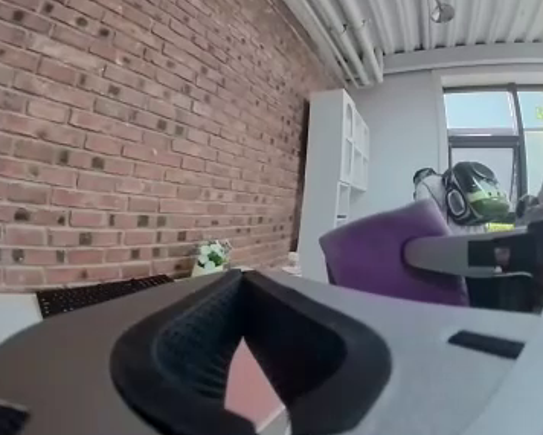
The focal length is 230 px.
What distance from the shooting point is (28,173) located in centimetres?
40.3

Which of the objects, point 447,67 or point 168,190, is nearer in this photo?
point 168,190

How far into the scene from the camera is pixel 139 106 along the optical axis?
62.7cm

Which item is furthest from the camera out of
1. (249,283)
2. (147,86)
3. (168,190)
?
(168,190)

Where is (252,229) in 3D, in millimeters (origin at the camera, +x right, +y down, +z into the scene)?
(-105, 70, 1300)

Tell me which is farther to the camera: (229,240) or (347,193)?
(347,193)

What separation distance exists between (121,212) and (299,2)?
1761mm

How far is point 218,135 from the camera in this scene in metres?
0.961

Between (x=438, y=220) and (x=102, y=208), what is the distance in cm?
78.6

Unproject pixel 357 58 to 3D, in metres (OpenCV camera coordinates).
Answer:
(0.905, -1.504, 1.877)

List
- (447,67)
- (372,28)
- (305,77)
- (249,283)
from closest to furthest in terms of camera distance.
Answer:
(249,283), (305,77), (372,28), (447,67)

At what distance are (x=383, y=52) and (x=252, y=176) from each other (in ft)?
8.210

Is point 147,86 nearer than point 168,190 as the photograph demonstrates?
Yes

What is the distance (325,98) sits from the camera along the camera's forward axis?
60.25 inches

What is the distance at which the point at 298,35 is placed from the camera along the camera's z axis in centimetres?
145.6

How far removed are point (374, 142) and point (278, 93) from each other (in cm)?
167.2

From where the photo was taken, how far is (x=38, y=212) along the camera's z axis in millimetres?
449

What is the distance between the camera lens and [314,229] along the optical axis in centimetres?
161.6

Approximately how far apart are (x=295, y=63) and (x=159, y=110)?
4.041 ft

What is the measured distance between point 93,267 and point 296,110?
4.987ft

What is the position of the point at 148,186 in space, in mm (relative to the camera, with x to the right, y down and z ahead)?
(-426, -94, 730)

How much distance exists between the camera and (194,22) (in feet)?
2.317

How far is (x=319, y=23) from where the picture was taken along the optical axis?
142.2cm
